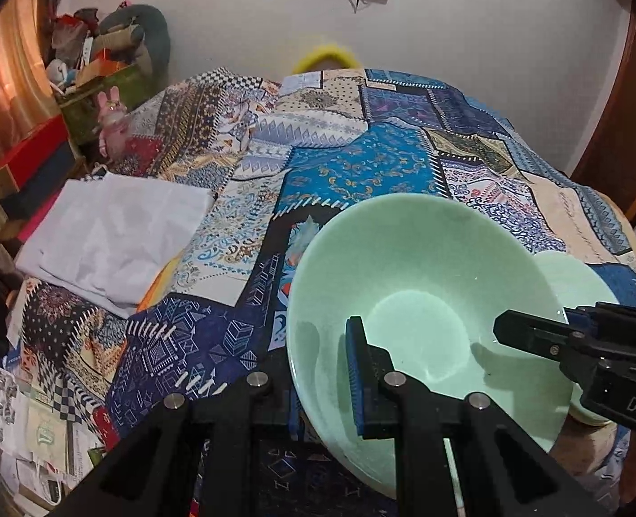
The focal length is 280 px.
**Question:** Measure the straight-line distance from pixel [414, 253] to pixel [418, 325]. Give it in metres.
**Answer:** 0.04 metres

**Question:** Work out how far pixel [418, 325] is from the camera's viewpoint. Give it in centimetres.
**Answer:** 14 centimetres

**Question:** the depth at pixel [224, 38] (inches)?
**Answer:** 41 inches

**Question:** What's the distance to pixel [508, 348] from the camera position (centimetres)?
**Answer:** 12 centimetres

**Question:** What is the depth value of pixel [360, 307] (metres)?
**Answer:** 0.14 metres

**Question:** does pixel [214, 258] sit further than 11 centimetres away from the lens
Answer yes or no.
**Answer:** Yes

